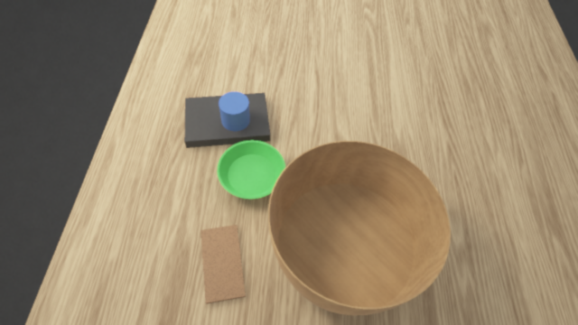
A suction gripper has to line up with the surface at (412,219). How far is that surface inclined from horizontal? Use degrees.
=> 78
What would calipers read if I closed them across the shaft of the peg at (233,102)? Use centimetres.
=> 3.1
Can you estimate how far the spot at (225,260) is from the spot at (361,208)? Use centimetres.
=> 14.3
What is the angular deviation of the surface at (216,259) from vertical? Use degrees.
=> 90
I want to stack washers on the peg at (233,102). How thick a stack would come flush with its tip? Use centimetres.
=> 2.9
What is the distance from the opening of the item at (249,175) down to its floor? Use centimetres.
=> 1.2
